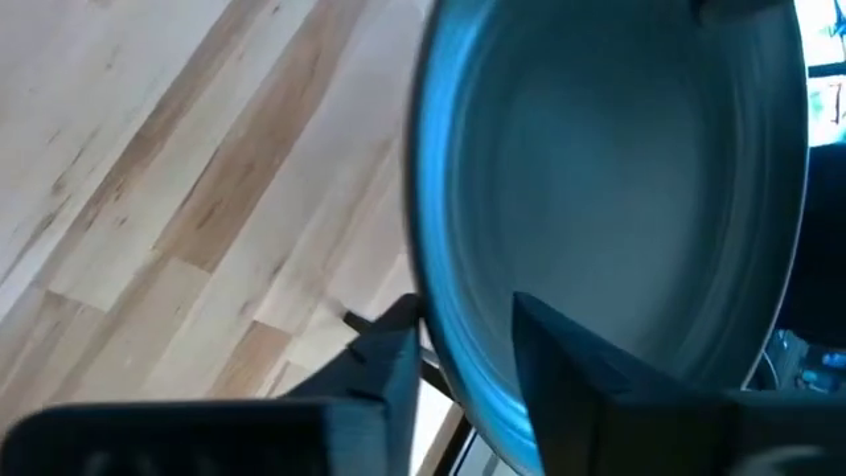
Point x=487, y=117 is 246 millimetres above the table.
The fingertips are 265 millimetres off the table.
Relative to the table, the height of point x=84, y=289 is 0 millimetres.
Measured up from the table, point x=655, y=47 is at 252 millimetres.
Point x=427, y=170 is 269 millimetres above the table.
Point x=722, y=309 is 275 millimetres above the table.
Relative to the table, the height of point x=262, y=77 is 0 millimetres.
